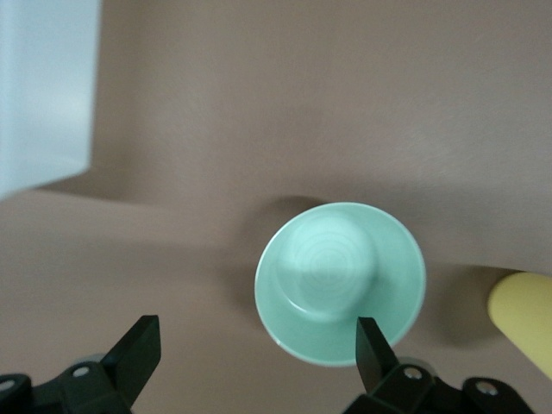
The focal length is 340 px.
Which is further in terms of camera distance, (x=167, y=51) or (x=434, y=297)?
(x=434, y=297)

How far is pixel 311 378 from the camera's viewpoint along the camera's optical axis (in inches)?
11.19

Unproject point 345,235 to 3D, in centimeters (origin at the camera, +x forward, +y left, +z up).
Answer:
(26.3, -5.2, -2.0)

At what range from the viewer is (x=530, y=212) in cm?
27.1

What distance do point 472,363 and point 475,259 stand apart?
9.6cm

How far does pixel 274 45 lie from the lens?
0.780ft

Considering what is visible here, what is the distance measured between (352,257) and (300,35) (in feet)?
0.56

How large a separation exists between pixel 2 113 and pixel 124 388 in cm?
22.5

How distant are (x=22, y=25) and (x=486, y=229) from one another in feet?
1.23

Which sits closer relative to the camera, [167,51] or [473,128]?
[167,51]

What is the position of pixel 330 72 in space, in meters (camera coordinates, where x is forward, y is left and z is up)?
(0.243, -0.038, 0.101)

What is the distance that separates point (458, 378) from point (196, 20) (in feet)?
1.18

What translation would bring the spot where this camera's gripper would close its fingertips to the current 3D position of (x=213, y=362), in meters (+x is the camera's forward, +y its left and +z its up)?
(0.111, 0.044, -0.064)

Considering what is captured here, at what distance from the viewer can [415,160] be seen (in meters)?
0.26

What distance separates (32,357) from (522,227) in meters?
0.41

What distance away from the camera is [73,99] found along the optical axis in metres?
0.23

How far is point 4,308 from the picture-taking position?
0.845ft

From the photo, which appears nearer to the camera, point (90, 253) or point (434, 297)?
point (90, 253)

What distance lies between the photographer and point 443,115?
25.3 cm

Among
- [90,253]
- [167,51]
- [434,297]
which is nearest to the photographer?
[167,51]

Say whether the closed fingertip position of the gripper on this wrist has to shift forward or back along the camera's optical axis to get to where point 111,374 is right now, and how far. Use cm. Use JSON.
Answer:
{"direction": "back", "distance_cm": 5.2}

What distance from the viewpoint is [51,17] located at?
0.23 meters

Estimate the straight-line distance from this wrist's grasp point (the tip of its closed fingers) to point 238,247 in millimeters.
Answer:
105

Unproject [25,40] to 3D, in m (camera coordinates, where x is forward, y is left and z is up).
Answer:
(0.227, 0.173, 0.116)

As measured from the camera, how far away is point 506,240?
0.899 feet

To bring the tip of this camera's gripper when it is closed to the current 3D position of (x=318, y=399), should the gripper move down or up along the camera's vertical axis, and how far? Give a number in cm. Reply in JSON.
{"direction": "down", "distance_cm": 10.2}

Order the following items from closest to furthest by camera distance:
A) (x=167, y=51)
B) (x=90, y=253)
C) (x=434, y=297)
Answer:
(x=167, y=51) < (x=90, y=253) < (x=434, y=297)
